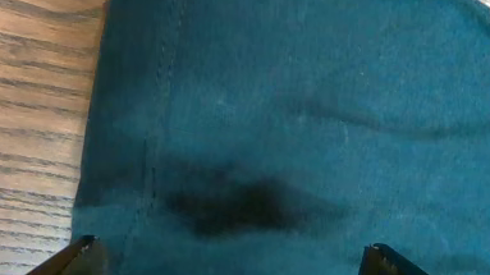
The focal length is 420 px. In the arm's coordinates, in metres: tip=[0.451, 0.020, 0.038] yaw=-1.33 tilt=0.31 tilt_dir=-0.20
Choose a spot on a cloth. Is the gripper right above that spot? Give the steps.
Cloth: at (333, 113)
Going straight down, the gripper lands at: (215, 189)
Offset right in the picture: about 0.039 m
Offset up in the picture: about 0.024 m
Picture right, in the arm's axes = (cos(yaw), sin(yaw)) = (cos(-1.33), sin(-1.33)) = (0.238, -0.971)
Picture up, in the arm's axes = (-sin(yaw), cos(yaw)) = (0.971, 0.238)
Move = offset right * picture right + offset up * picture up = 0.039 * (0.238, -0.971) + 0.024 * (0.971, 0.238) = (0.033, -0.032) m
Goal = tip + move = (0.451, 0.020) + (0.033, -0.032) = (0.484, -0.012) m
Distance to move = sqrt(0.033^2 + (-0.032)^2) = 0.046 m
Lined up (within 0.02 m)? 0.046 >= 0.02, so no
